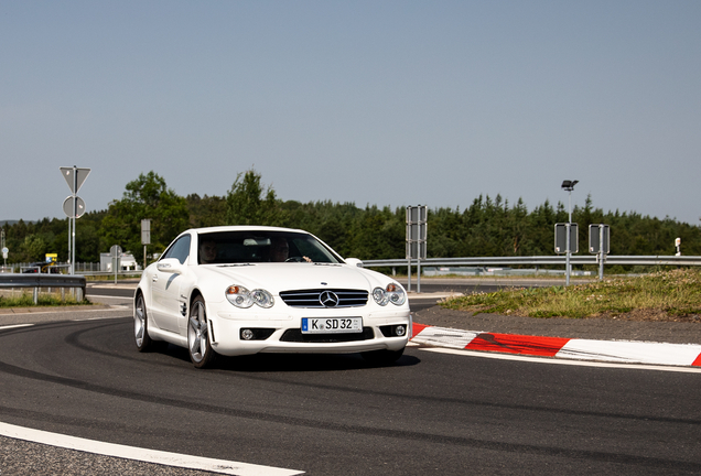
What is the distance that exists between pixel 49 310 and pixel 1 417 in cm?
1305

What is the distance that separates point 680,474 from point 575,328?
5410 millimetres

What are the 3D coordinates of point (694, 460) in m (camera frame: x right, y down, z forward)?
(1.77, 1.14, 4.10)

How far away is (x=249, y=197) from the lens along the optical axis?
4509 cm

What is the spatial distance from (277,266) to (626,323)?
393cm

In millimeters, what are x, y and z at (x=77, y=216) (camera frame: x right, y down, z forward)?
(-6580, -518, 19266)

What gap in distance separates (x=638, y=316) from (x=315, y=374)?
157 inches

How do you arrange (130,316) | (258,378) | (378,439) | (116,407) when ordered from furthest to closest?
(130,316) → (258,378) → (116,407) → (378,439)

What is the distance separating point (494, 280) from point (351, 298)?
27317 mm

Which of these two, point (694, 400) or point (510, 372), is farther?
point (510, 372)

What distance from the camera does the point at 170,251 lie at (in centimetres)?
980

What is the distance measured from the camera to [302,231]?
941cm

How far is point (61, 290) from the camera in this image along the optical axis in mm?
19438

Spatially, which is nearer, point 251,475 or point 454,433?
point 251,475

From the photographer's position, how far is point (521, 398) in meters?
5.98

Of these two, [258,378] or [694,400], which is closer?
[694,400]

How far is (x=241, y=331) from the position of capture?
7.24 metres

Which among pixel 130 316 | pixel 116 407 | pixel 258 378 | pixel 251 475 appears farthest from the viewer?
pixel 130 316

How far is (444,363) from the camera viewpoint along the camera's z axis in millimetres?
8070

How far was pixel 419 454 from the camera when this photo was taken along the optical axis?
13.9 ft

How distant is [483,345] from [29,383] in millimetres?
4919

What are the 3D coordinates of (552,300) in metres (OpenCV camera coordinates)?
(2.83, 0.87, 11.16)

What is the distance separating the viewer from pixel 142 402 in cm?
584
